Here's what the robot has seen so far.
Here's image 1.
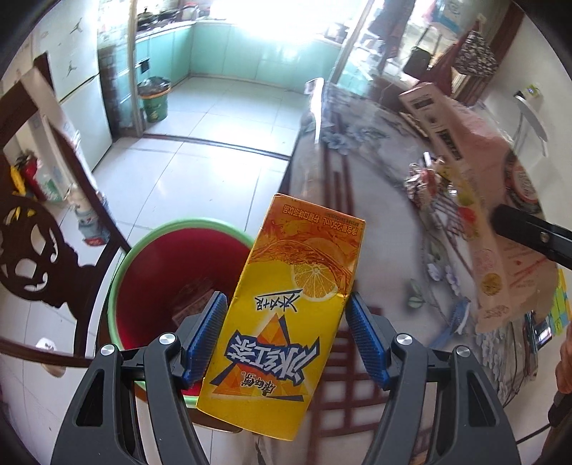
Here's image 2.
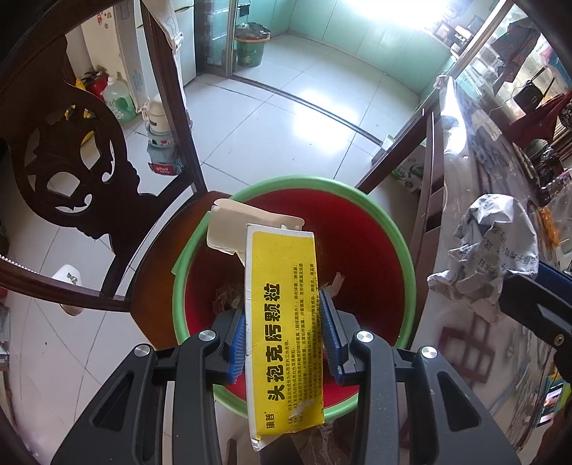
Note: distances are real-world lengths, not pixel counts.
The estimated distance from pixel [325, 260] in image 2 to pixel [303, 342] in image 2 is 20 centimeters.
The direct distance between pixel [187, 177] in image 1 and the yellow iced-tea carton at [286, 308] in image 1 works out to 128 centimeters.
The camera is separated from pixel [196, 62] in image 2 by 110 centimeters.
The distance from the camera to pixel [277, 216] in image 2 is 16 centimeters.
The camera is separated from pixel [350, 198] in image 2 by 23 centimeters.
